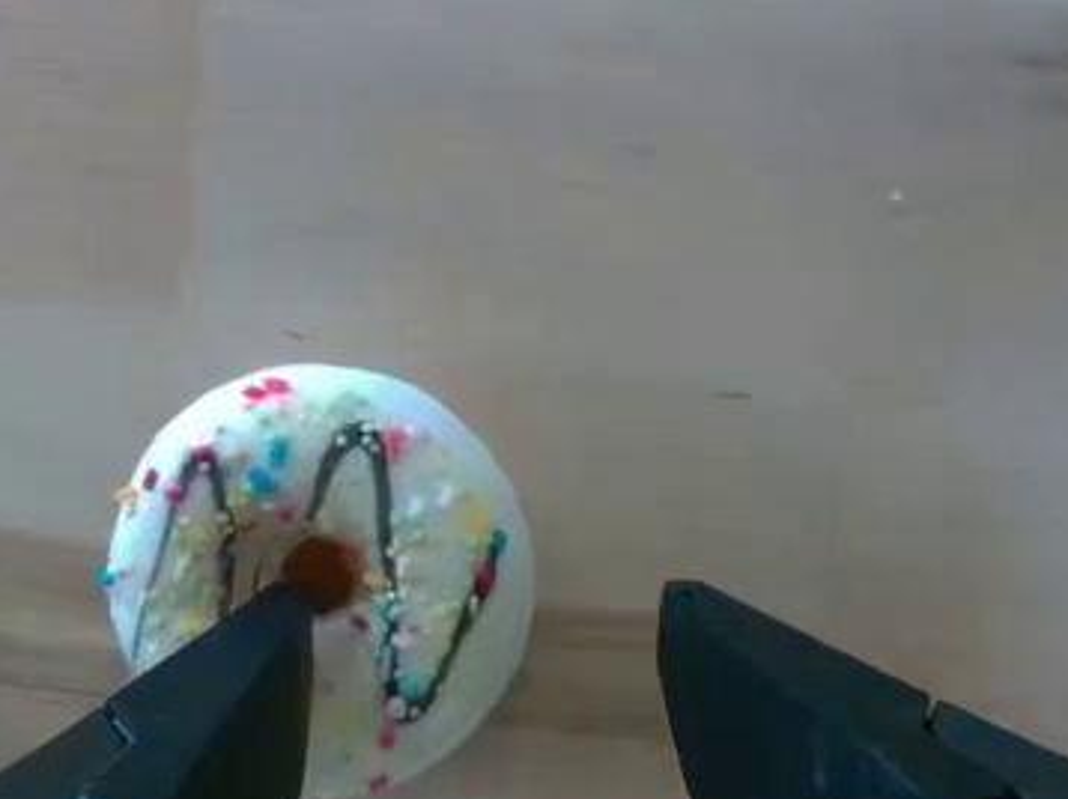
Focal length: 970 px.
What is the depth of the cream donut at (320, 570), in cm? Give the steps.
Physical span ≈ 5.1 cm
Edges: (154, 442), (502, 689)
Apparent span = √((502 − 154)² + (689 − 442)²) = 427 px
Depth = focal length × physical span ÷ apparent span = 970 × 5.1 ÷ 427 = 11.6 cm
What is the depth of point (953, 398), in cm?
11.3
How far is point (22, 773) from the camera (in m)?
0.06
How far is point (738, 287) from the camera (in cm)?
11.4
